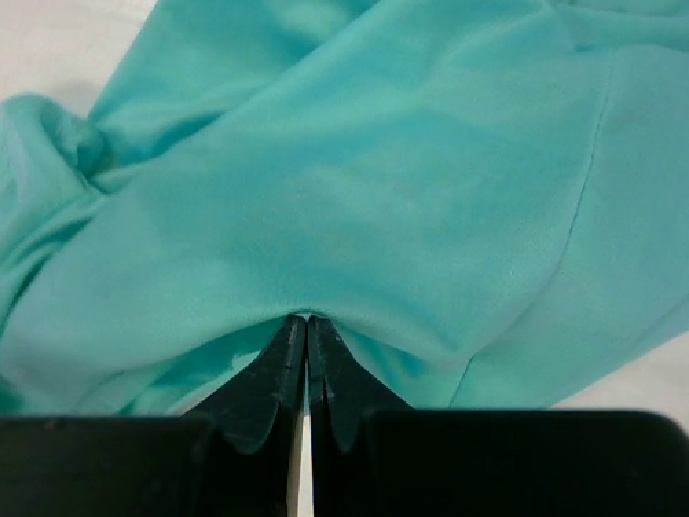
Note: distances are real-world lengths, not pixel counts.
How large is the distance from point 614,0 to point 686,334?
5.40 inches

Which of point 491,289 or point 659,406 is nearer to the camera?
point 491,289

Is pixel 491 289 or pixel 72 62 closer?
pixel 491 289

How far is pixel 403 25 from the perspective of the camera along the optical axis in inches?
8.16

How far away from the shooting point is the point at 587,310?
0.678ft

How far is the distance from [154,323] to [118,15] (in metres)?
0.147

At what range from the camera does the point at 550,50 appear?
0.206 m

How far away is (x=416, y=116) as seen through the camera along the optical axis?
0.210m

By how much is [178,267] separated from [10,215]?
75mm

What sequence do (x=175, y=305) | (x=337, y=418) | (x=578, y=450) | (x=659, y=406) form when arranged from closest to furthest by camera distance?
(x=578, y=450)
(x=337, y=418)
(x=175, y=305)
(x=659, y=406)

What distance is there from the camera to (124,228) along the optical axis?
0.199m

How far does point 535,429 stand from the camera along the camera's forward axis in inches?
1.34

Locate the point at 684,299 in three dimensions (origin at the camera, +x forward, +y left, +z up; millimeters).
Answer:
(214, -129, -15)

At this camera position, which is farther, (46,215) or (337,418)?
(46,215)

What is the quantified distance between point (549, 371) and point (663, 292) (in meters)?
0.051

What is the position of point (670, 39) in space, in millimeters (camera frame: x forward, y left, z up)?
(209, -122, 82)

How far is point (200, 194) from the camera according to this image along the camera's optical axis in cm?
20.2

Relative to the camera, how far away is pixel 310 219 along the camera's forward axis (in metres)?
0.203

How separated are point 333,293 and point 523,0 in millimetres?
129

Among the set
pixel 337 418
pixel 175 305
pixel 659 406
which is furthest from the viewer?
pixel 659 406

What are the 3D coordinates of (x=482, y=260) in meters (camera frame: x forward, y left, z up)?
(0.203, -0.050, -0.001)

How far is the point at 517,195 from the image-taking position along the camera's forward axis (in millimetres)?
205

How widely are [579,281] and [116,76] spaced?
0.665 feet
